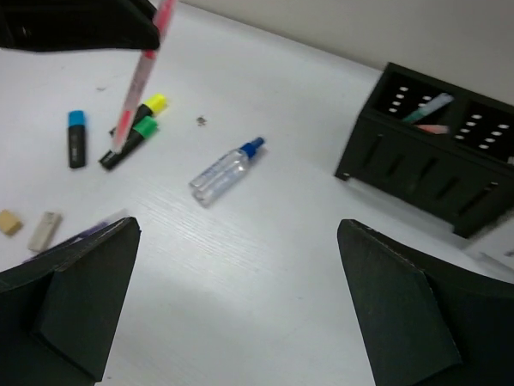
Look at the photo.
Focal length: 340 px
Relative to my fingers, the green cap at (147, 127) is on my left.
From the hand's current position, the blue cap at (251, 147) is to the right.
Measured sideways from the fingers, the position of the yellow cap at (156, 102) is 13.3 cm to the left.
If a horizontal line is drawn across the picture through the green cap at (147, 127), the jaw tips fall below it.
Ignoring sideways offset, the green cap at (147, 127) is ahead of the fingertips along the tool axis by 32.0 cm.
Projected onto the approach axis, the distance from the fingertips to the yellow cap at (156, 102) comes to 37.4 cm.
